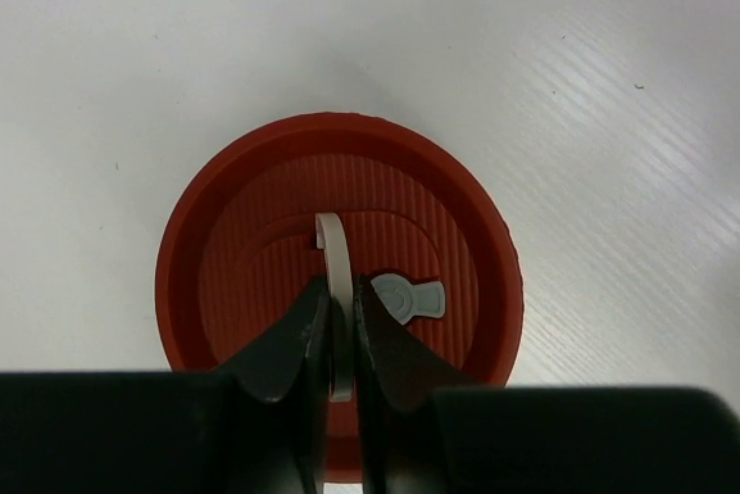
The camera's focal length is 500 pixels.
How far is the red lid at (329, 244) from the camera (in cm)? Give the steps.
Actual size ≈ 10.5 cm
Opposite edges: (163, 236), (515, 253)
Size in pixels = √((515 - 163)² + (253 - 236)²) = 352 px
Distance from the camera = focal length × actual size / size in pixels = 500 × 10.5 / 352 = 14.9 cm
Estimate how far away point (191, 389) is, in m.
0.034
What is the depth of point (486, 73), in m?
0.195
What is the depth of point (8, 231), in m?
0.240
